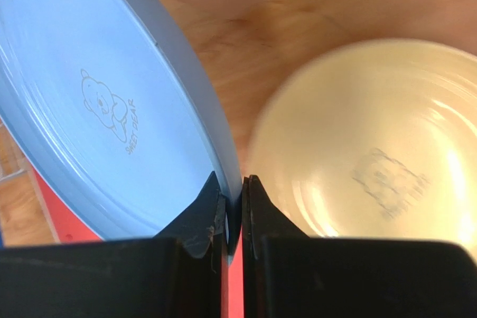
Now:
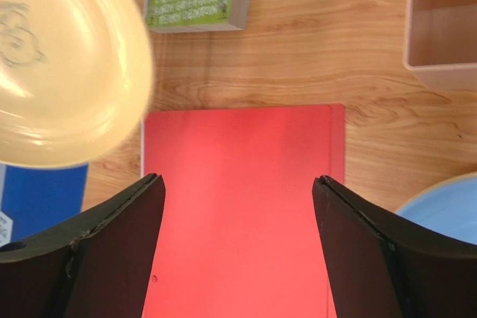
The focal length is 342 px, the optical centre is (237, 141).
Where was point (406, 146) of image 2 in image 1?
[235, 73]
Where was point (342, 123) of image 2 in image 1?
hidden
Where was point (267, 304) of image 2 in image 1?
hidden
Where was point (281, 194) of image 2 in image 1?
hidden
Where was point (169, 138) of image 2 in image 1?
hidden
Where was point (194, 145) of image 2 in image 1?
hidden
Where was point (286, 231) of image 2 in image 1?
hidden
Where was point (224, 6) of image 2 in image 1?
hidden
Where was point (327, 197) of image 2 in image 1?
on the gripper
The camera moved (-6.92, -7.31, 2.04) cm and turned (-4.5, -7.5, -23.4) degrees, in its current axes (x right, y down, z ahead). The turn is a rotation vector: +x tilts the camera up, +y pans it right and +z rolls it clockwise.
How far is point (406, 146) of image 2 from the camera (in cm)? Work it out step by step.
In image 1: (235, 73)
Lens distortion: small
Without the rotation = (235, 73) rotated by (4.5, 7.5, 23.4) degrees = (313, 58)
Parallax in x = 313 − 406 = -93 px
Pixels from centre = 313 − 237 = 76 px
Depth = (focal length × move right − pixels from centre × move ahead) / parallax = (342 × (-6.92) − 76 × 2.04) / (-93) = (-2366.64 − 155.04) / (-93) = -2521.68 / (-93) = 27.1 cm
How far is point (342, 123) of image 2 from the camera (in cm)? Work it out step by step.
In image 1: hidden, so can't triangulate
Estimated depth ≈ 29.6 cm
